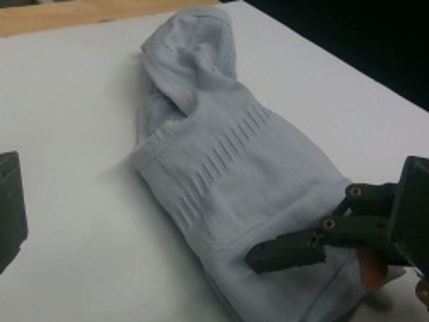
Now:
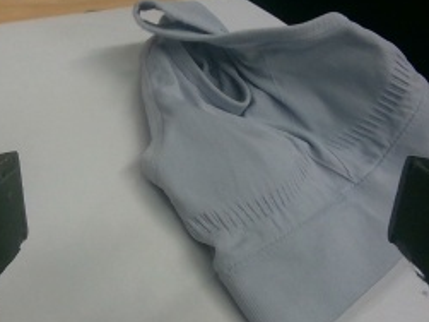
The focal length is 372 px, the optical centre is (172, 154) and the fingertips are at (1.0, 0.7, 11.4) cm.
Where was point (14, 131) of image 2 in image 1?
[25, 137]
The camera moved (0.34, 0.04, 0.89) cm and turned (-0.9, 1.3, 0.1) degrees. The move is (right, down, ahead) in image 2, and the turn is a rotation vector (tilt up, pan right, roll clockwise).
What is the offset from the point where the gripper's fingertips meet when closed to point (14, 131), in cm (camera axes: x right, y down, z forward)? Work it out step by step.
Match in image 1: (25, 137)
Lens distortion: small
With the camera's turn undone = (25, 137) rotated by (0.9, -1.3, -0.1) degrees = (15, 131)
Parallax in x = 15 − 14 = 1 px, too small to triangulate
Depth ≈ 27.3 cm
Right of the camera = (x − centre x) × depth ÷ focal length = (14 − 172) × 27.3 ÷ 372 = -11.6 cm
Down from the camera = (y − centre y) × depth ÷ focal length = (131 − 154) × 27.3 ÷ 372 = -1.7 cm
Offset = (right, down, depth) − fingertips = (-11.6, -1.7, 27.3) − (1.0, 0.7, 11.4) = (-12.6, -2.4, 15.9) cm
Would closing now pinch that exact spot? no
